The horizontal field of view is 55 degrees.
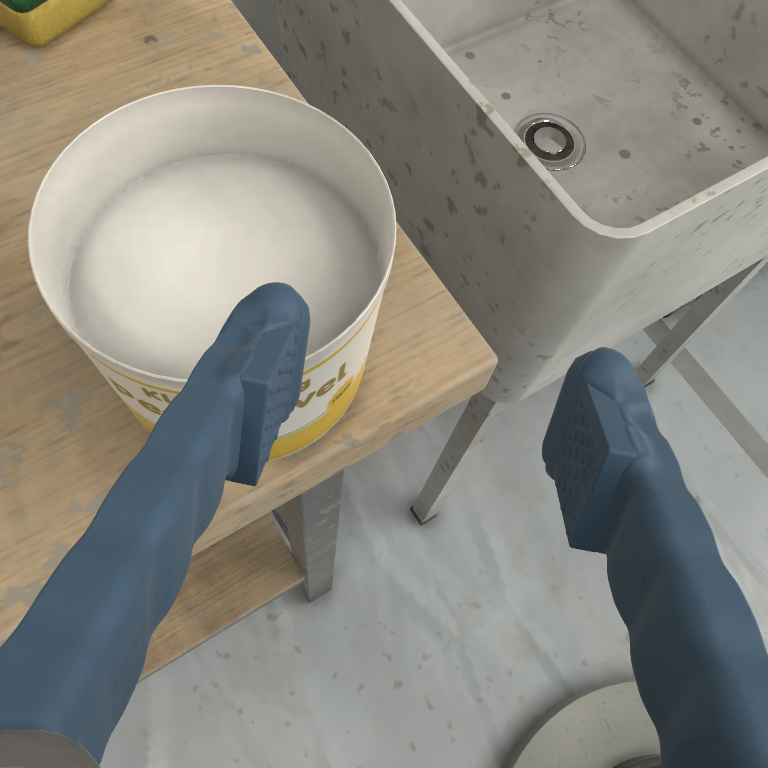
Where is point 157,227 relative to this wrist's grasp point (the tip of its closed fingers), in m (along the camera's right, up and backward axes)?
(-0.106, 0.065, -0.133)

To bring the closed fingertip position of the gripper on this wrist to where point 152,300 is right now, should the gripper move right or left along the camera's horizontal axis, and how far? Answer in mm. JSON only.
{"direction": "left", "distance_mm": 104}

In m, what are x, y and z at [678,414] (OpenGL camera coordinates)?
(0.552, -0.057, -1.380)

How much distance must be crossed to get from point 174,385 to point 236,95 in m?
0.130

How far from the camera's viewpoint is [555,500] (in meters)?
1.291

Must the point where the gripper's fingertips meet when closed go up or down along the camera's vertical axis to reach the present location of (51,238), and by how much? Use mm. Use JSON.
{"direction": "up", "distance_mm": 54}

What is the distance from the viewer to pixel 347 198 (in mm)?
320

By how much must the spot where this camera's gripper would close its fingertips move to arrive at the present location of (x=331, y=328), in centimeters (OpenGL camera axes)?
(-3.2, 2.2, -12.0)

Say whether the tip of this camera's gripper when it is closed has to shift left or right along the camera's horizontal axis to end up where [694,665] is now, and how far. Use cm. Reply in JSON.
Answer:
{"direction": "right", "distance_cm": 3.2}

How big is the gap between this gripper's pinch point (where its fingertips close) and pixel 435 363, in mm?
196

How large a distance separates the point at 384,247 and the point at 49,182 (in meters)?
0.127

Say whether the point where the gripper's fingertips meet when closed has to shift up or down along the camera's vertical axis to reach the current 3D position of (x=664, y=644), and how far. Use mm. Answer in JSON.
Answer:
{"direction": "down", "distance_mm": 40}

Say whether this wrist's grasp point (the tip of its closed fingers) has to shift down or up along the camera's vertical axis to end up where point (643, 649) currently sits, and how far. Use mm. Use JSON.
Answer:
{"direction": "down", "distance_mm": 43}

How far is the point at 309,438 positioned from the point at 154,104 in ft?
0.505

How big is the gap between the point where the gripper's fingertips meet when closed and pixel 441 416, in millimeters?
1168

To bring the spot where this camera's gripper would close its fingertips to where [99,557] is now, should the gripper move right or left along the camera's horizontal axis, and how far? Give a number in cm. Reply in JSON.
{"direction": "left", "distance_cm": 4.8}

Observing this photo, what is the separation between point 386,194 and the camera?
11.15 inches

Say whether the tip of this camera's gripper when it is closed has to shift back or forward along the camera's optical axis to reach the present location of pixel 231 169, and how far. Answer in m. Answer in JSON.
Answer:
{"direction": "forward", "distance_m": 0.148}

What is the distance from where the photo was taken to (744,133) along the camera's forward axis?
93.6cm

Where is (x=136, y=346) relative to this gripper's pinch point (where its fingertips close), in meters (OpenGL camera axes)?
(-0.107, 0.014, -0.110)
